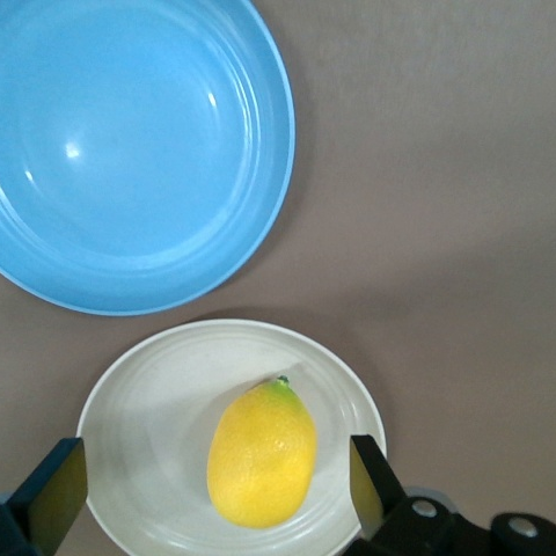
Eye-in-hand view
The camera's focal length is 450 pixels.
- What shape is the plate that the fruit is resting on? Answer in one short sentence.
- The plate under the fruit is round.
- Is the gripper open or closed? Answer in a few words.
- The gripper is open.
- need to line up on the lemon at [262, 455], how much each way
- Adjust 1.9 centimetres right and 4.6 centimetres down.
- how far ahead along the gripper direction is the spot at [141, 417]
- Around 12.9 centimetres forward.
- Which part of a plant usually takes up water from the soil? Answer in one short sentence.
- The roots usually take up water from the soil.
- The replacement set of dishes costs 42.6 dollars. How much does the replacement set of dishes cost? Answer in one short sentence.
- The replacement set of dishes costs 42.6 dollars.
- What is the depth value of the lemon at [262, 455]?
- 24.4 centimetres.
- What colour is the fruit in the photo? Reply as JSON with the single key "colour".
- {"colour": "yellow"}
